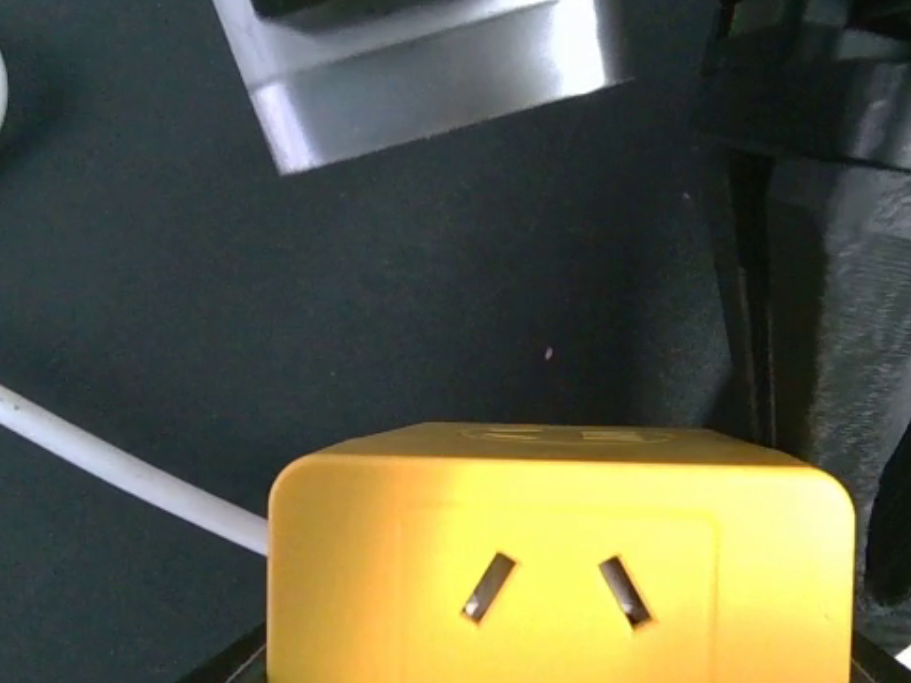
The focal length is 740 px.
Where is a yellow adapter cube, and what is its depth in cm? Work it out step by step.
Location: (558, 637)
Edges: (269, 633), (850, 639)
Apparent span = √((850 - 269)² + (639 - 633)²) = 581 px
Real span ≈ 5.6 cm
Depth = focal length · real span / apparent span = 740 · 5.6 / 581 = 7.1 cm
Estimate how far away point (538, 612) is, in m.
0.070
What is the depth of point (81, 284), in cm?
18.0
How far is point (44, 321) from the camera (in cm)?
18.1
